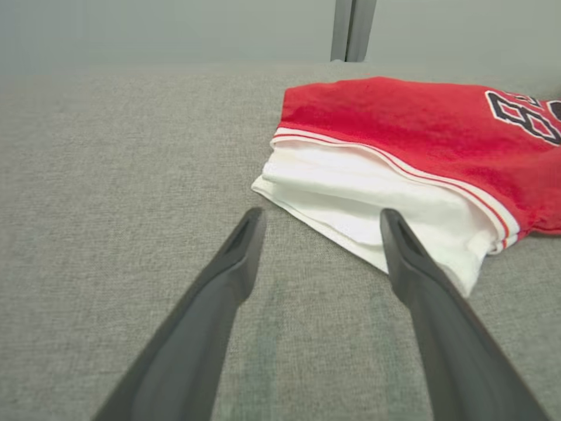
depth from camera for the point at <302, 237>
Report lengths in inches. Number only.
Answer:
6.2
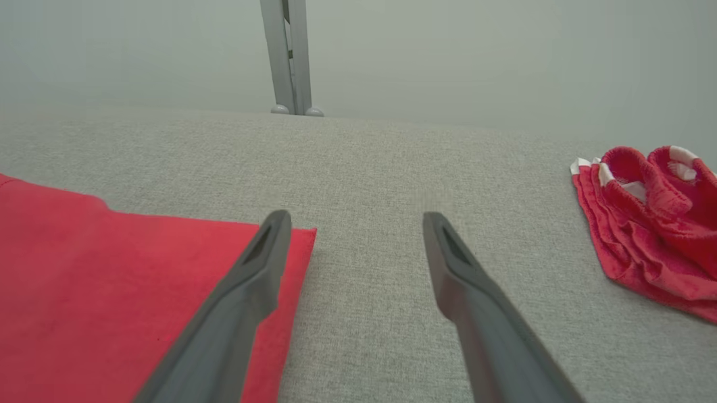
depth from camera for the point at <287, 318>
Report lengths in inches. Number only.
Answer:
7.2
